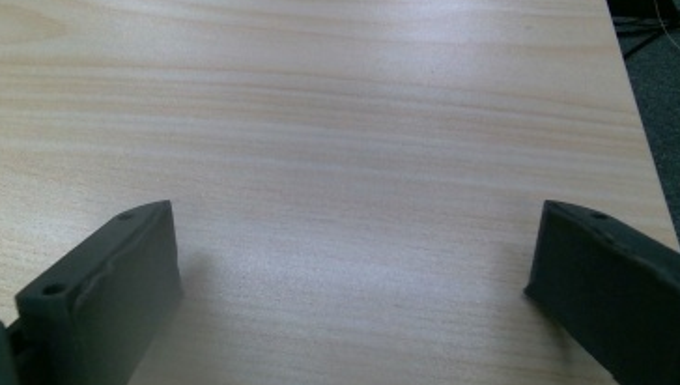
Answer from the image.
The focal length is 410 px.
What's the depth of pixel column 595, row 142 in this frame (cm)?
~13 centimetres
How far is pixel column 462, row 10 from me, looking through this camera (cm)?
~15 centimetres
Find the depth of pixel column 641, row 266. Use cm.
~7 centimetres
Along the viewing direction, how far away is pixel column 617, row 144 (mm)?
~127 millimetres
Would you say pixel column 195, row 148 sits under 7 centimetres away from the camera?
no
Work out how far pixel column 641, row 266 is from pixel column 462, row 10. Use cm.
~12 centimetres
